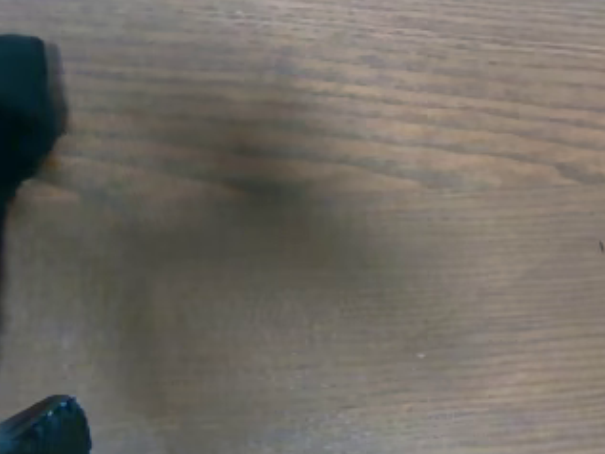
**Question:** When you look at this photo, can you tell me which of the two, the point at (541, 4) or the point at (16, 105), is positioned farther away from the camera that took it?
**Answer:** point at (541, 4)

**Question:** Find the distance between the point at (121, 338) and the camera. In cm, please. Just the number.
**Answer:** 26.9

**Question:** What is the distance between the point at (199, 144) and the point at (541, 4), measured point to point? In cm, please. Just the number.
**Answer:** 22.5

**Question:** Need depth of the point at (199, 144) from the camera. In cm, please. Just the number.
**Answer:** 30.4

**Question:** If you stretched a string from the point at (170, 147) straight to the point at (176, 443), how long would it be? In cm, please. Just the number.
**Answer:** 13.2

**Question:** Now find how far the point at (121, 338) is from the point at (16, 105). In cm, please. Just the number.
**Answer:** 10.5

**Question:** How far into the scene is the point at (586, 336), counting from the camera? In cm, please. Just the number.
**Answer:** 29.1

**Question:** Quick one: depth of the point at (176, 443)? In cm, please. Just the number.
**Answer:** 25.7

